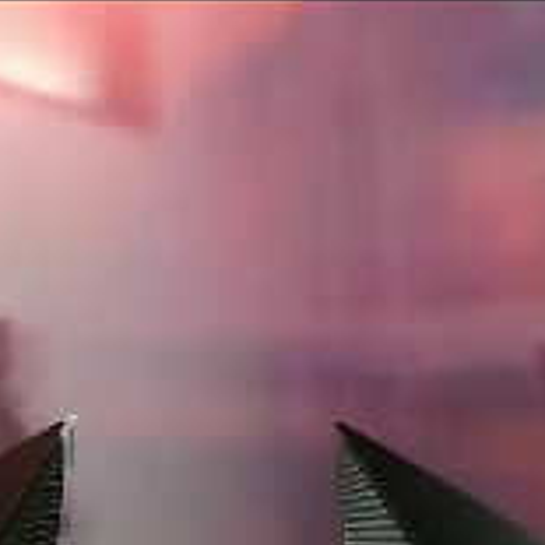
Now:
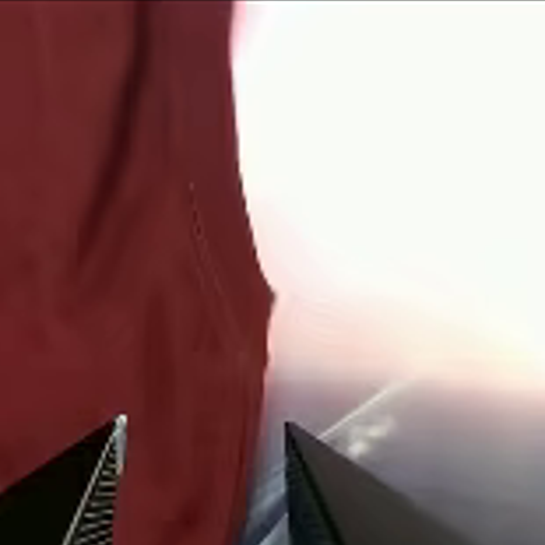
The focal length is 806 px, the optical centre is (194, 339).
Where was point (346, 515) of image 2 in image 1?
on the gripper
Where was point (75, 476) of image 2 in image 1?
on the gripper
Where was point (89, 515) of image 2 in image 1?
on the gripper
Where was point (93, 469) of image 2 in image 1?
on the gripper
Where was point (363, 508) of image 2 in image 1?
on the gripper
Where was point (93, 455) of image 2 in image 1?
on the gripper
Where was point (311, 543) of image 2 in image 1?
on the gripper
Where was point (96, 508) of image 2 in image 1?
on the gripper
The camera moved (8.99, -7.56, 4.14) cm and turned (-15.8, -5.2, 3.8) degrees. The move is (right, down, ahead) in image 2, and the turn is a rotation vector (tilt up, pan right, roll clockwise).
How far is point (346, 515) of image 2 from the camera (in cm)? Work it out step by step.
Match in image 1: it moves with the camera, so can't triangulate
Estimated depth: about 14.7 cm
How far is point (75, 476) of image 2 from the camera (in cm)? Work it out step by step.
Match in image 1: it moves with the camera, so can't triangulate
Estimated depth: about 16.2 cm
